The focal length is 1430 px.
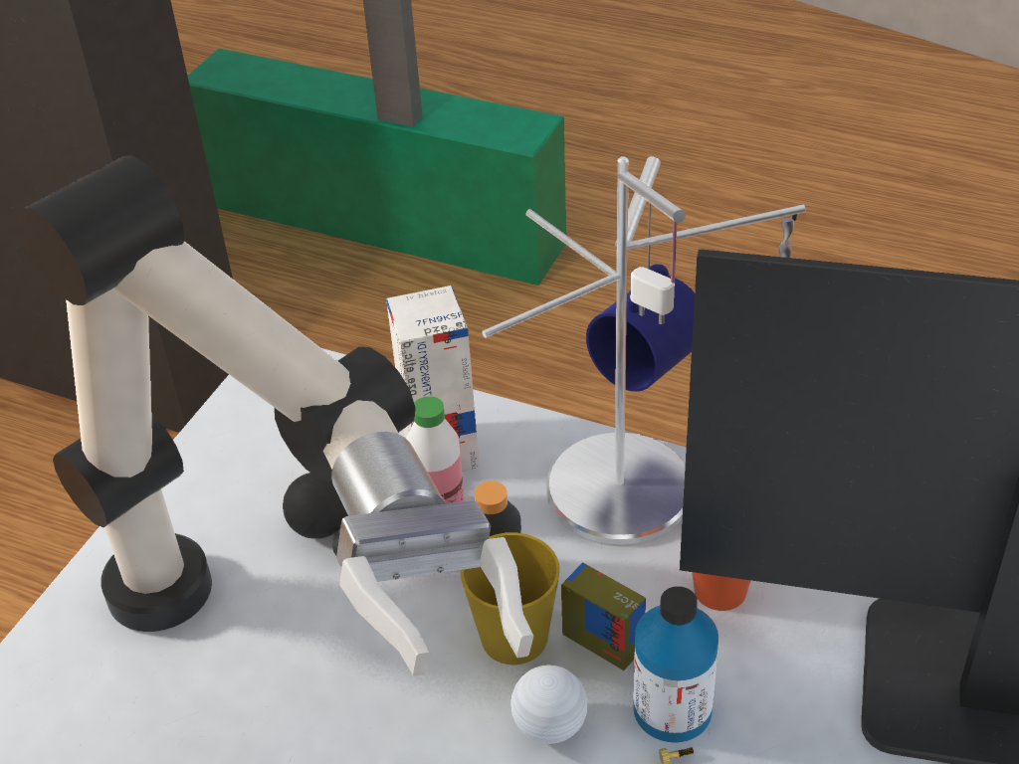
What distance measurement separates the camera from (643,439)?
150.4 cm

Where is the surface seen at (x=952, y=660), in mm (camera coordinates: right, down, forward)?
(399, 250, 1286)

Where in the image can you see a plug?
(652,291)

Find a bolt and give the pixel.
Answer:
[673,754]

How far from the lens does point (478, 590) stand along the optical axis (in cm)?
131.5

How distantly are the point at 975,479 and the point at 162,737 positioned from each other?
0.732 metres

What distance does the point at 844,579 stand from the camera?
121.1 cm

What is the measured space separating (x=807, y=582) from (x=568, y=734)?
0.795 ft

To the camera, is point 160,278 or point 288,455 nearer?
point 160,278

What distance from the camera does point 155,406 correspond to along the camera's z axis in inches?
114.17

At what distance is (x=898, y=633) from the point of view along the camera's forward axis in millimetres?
1311

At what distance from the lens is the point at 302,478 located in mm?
1414

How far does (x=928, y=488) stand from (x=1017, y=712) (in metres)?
0.260

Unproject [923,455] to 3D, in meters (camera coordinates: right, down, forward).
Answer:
(0.318, 0.056, 1.097)

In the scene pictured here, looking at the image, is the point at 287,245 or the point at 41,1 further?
the point at 287,245

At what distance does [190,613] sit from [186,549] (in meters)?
0.064

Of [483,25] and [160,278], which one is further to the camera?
[483,25]

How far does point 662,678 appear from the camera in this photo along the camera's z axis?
1.189m

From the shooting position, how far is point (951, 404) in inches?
41.62
